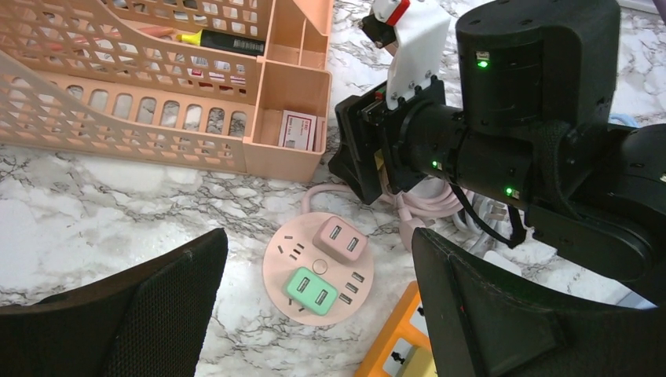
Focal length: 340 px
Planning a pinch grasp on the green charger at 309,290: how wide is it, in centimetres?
around 2.6cm

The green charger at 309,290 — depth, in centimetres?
around 27.5cm

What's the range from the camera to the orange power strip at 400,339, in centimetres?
around 32.3cm

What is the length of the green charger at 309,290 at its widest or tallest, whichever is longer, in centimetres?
around 4.1cm

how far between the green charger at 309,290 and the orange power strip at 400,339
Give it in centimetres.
around 11.4cm

